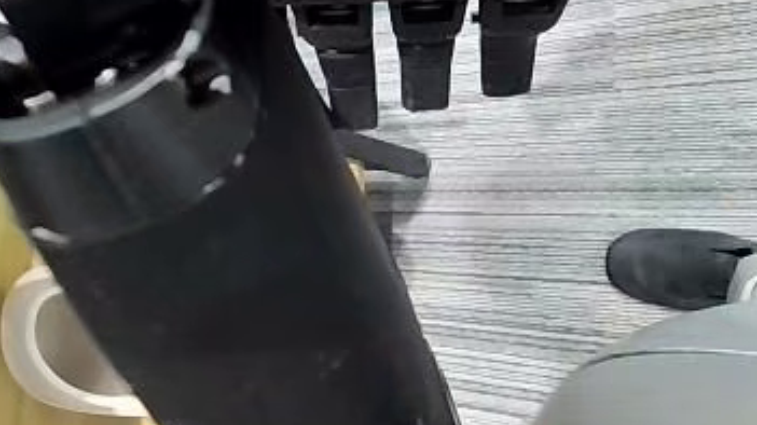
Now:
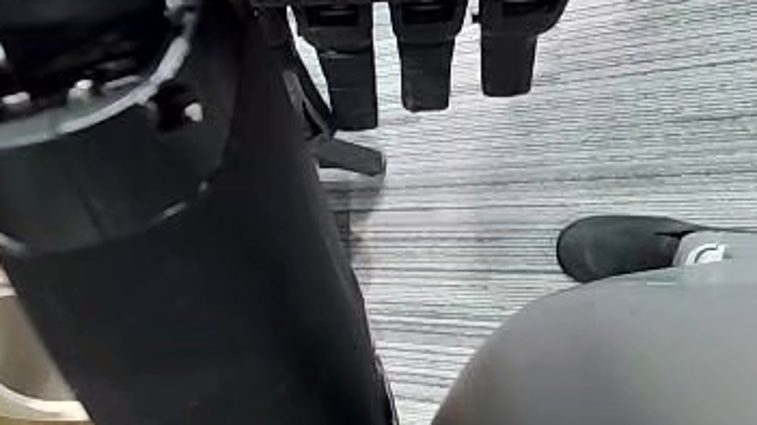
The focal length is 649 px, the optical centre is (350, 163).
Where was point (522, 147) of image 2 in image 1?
[566, 155]
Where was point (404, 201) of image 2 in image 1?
[447, 205]
